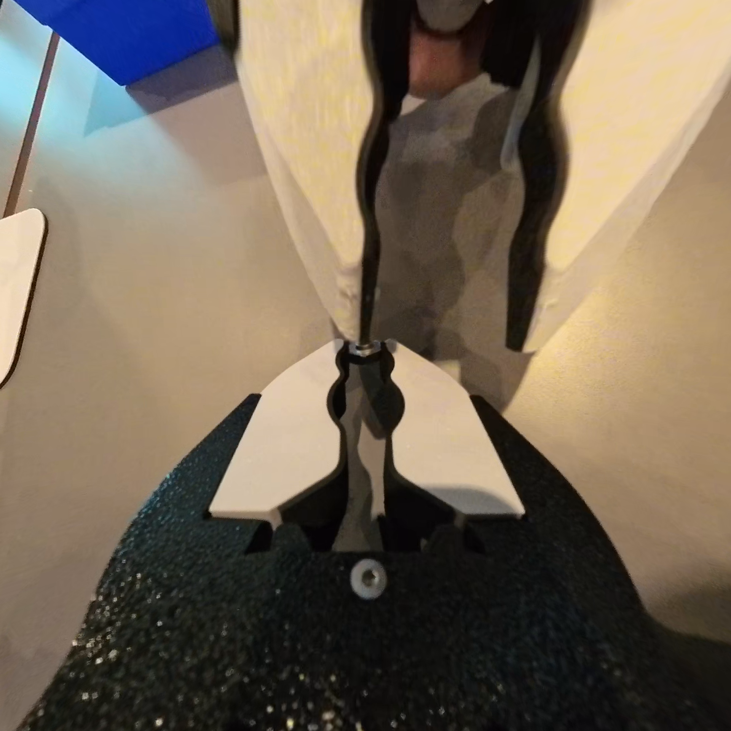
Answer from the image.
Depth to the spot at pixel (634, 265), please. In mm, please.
120
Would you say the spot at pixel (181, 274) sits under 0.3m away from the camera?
Yep.
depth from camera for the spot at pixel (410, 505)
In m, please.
0.071
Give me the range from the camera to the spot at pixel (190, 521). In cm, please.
6.1
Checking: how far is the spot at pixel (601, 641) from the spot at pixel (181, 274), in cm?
24.6
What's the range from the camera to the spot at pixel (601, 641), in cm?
4.3
